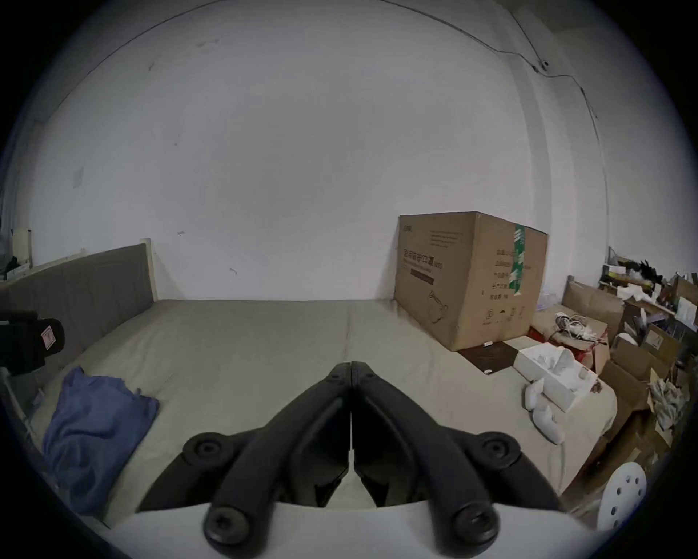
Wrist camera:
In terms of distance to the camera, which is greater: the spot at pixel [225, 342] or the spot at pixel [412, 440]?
spot at pixel [225, 342]

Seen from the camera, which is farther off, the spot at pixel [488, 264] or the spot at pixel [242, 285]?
spot at pixel [242, 285]

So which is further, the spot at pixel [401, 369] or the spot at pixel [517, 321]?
spot at pixel [517, 321]

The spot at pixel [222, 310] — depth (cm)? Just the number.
89.4

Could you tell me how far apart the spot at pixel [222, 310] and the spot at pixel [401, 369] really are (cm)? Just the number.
85.5

